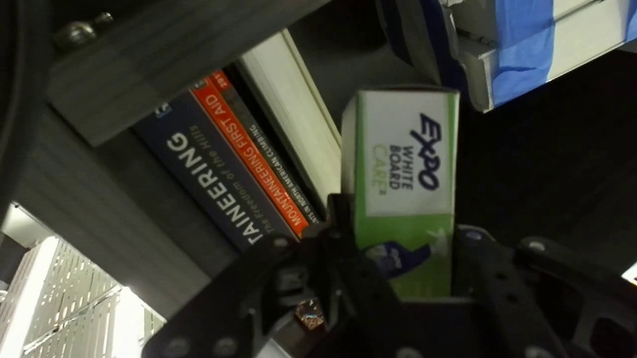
Q: Need to know if the surface at (68,213) is further from the camera than the upright mountaineering books at (226,166).
(A) Yes
(B) No
A: B
Q: Need the farther of the surface at (344,27) and the Expo White Board Care box at (405,199) from the camera.
(A) the Expo White Board Care box at (405,199)
(B) the surface at (344,27)
A: B
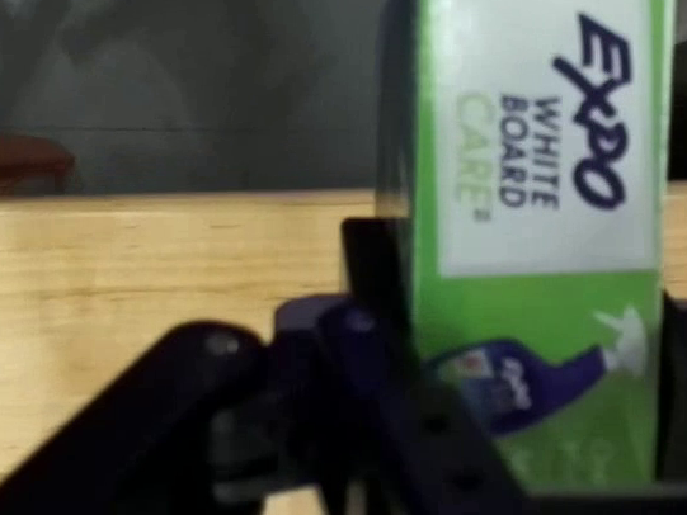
Q: Need to know if the Expo box at (542,232) is further from the camera than the surface at (142,62).
(A) Yes
(B) No
A: B
Q: Need the farther of the surface at (122,9) and the surface at (530,142) from the camera.
(A) the surface at (122,9)
(B) the surface at (530,142)
A: A
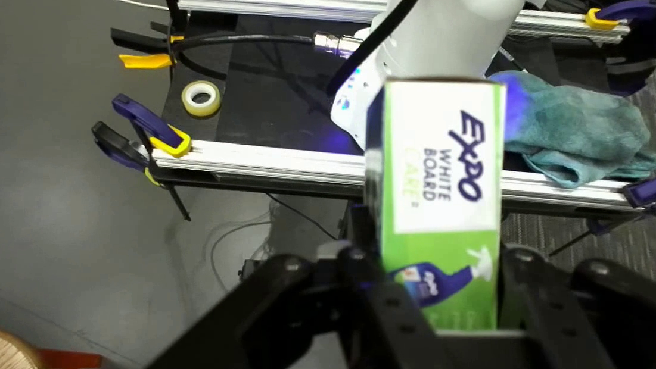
Q: Need to know if the Expo White Board Care box at (443,203) is further from the camera than the surface at (345,77).
(A) Yes
(B) No
A: B
Q: Need the farther of the surface at (532,263) and the surface at (171,317) from the camera.
(A) the surface at (171,317)
(B) the surface at (532,263)
A: A
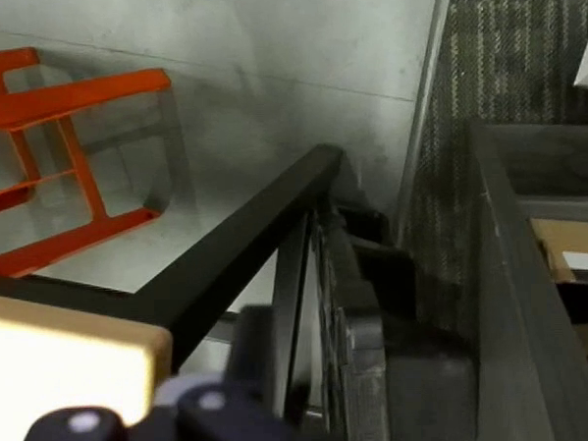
Q: Need to know if the surface at (291,324) is further from the camera than the surface at (343,30).
(A) No
(B) Yes
A: A
Q: Need the farther of the surface at (222,433) and the surface at (314,45) from the camera.
(A) the surface at (222,433)
(B) the surface at (314,45)
A: B
